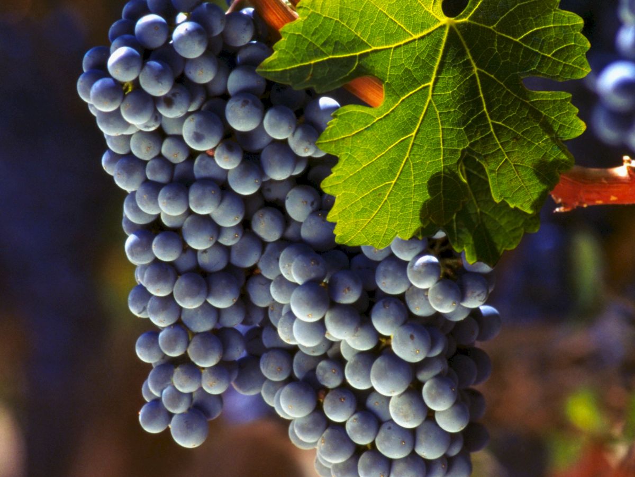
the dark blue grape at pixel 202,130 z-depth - 11.1 in
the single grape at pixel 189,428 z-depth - 11.8 in
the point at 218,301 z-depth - 11.6 in
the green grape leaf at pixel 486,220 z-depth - 11.3 in
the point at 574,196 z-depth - 12.1 in
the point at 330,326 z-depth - 11.2 in
